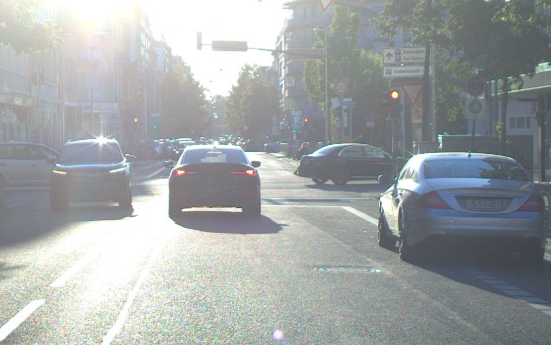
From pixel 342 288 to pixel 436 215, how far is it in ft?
14.5

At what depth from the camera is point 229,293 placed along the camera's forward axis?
16.1 m

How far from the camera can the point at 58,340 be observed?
12249 mm

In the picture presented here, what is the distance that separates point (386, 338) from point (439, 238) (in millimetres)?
8433

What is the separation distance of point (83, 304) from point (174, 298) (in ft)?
3.03

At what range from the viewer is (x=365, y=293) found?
54.0 feet

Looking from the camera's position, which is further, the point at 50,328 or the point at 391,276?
the point at 391,276

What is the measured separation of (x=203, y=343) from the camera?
1213 cm

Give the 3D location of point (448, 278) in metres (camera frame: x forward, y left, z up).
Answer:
(18.88, -1.92, -1.15)

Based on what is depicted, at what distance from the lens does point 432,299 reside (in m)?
16.0

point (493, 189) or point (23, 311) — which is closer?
point (23, 311)

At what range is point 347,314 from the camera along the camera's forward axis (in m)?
14.4

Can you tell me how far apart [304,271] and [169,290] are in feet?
9.96

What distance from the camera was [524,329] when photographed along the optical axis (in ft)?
45.0

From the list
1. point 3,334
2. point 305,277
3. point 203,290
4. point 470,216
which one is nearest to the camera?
point 3,334

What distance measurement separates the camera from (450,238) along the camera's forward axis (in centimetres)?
2111

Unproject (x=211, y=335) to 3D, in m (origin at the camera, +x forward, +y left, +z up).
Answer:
(12.64, 0.48, -1.20)

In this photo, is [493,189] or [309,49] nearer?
[493,189]

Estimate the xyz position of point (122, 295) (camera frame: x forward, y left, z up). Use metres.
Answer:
(15.65, 1.41, -1.12)

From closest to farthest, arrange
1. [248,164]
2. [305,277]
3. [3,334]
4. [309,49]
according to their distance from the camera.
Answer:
[3,334], [305,277], [248,164], [309,49]

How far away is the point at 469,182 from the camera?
21.2 meters

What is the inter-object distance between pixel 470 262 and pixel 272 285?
17.3ft

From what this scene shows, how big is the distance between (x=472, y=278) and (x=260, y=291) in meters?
3.43
